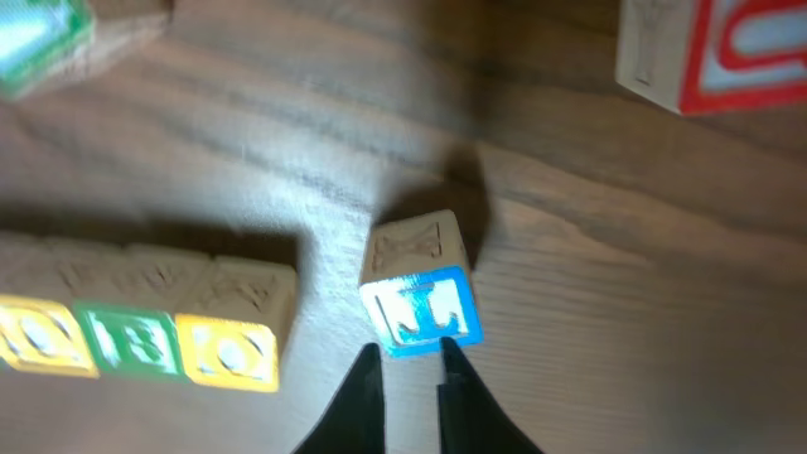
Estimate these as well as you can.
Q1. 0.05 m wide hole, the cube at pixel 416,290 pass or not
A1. yes

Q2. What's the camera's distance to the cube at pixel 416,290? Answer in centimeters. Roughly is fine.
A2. roughly 11 cm

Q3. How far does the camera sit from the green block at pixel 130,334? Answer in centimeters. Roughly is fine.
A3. roughly 13 cm

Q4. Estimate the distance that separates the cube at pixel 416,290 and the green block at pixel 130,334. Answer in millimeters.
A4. roughly 90 mm

